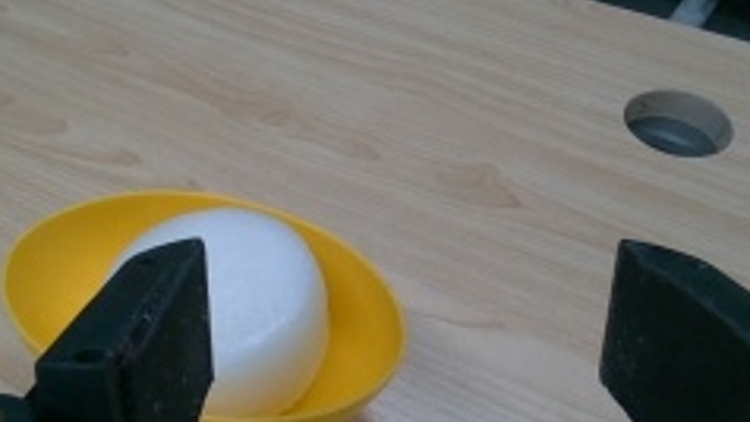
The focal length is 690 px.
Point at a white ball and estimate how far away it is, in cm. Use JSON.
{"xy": [266, 281], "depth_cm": 19.0}
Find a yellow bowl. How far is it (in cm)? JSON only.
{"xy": [61, 256], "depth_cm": 22.2}
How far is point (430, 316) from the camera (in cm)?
26.1
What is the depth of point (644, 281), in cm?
9.2
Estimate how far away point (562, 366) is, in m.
0.245
